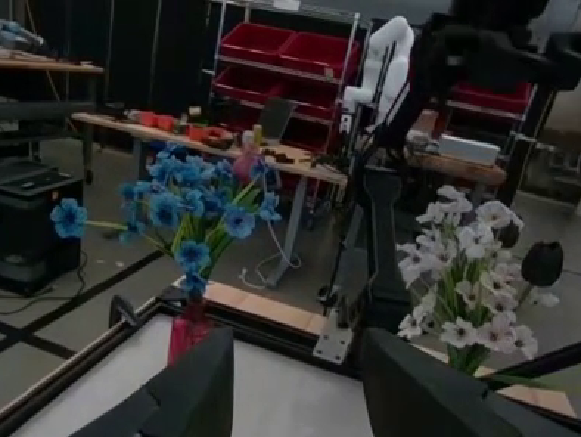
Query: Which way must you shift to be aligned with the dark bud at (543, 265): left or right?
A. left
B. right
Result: B
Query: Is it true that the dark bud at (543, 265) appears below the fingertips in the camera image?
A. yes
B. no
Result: B
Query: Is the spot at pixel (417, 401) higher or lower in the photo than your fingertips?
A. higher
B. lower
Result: B
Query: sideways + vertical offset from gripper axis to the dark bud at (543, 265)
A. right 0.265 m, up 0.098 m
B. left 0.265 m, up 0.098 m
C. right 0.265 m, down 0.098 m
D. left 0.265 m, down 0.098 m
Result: C
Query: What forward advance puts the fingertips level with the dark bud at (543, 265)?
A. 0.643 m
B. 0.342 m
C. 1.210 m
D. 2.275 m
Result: B
